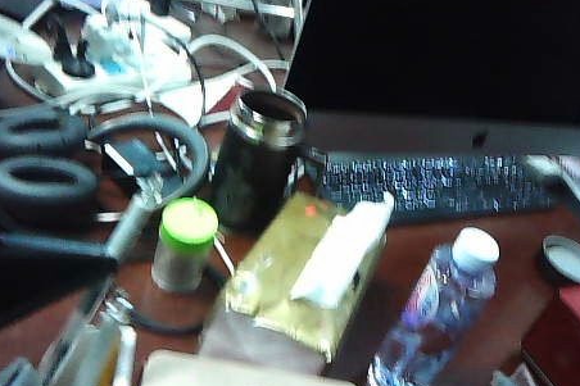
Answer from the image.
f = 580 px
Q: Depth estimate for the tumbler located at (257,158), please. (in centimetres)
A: 60 cm.
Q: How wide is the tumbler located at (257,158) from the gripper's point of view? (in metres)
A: 0.08 m.
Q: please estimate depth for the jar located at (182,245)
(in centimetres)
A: 52 cm.
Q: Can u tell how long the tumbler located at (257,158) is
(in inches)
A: 6 in.
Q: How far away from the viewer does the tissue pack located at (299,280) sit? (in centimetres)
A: 49 cm.
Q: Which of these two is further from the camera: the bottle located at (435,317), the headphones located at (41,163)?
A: The headphones.
